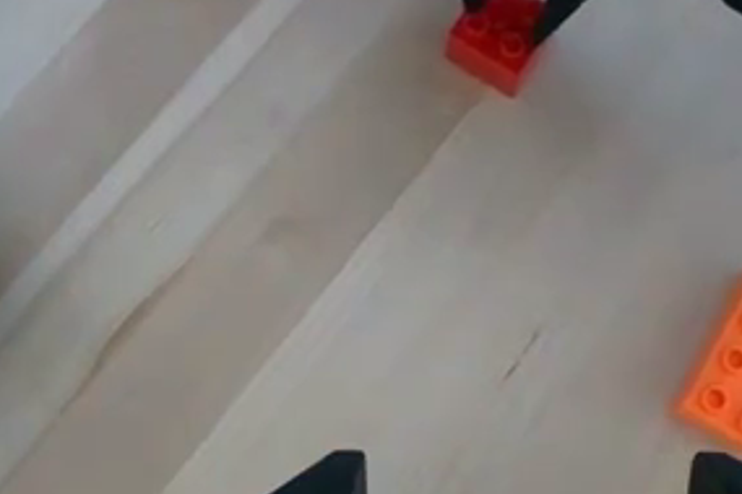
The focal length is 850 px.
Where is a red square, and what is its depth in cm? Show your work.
Pixel: (490, 37)
Edge pixels: (467, 13), (534, 54)
Apparent span = sqrt((534 - 467)**2 + (54 - 13)**2) = 79 px
Real span ~ 3.0 cm
Depth = focal length * real span / apparent span = 850 * 3.0 / 79 = 32.3 cm
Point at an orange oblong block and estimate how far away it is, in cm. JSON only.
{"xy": [732, 401], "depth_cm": 30.2}
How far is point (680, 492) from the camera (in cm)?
31.5
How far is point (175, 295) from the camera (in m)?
0.317
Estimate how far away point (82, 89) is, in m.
0.326
